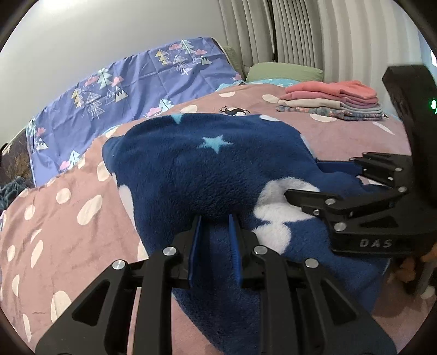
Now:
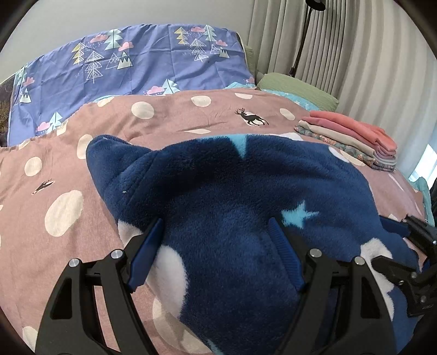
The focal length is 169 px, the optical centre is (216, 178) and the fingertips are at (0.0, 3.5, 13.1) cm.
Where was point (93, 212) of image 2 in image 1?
[108, 202]
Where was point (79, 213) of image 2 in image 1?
[100, 206]
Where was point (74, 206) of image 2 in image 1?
[96, 203]
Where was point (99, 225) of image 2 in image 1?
[112, 207]
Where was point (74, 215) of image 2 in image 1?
[97, 207]
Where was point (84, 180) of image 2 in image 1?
[103, 188]
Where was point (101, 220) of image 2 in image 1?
[113, 205]
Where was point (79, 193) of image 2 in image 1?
[99, 195]
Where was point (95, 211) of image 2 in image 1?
[110, 201]
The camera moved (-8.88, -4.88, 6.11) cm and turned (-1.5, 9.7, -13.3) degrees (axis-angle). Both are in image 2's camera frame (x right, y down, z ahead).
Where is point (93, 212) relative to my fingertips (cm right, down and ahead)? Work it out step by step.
Match in image 1: (108, 202)
Lens distortion: too large to triangulate
Depth by eye: about 14.6 cm
Right of the camera: about -13.5 cm
Down from the camera: about 3.7 cm
Offset = (right, down, depth) - fingertips = (-13.5, 3.7, 14.6) - (0.0, 3.5, 13.1) = (-13.5, 0.2, 1.5) cm
Between the fingers? no
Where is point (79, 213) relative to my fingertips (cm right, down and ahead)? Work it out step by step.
Match in image 1: (100, 206)
Lens distortion: too large to triangulate
Depth by eye: about 14.0 cm
Right of the camera: about -15.3 cm
Down from the camera: about 4.0 cm
Offset = (right, down, depth) - fingertips = (-15.3, 4.0, 14.0) - (0.0, 3.5, 13.1) = (-15.3, 0.5, 0.9) cm
Between the fingers? no
